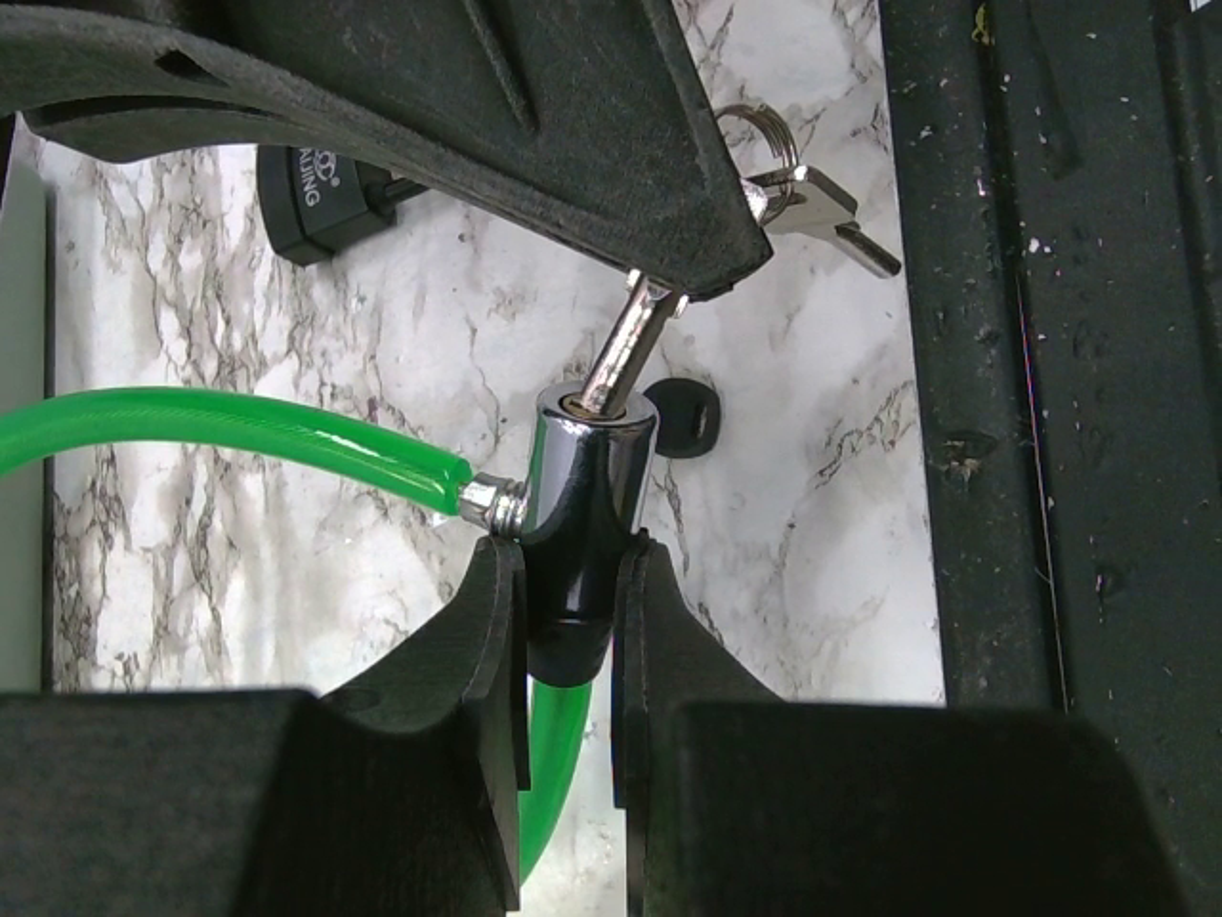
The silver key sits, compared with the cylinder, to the right in the photo.
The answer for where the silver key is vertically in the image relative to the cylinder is up.
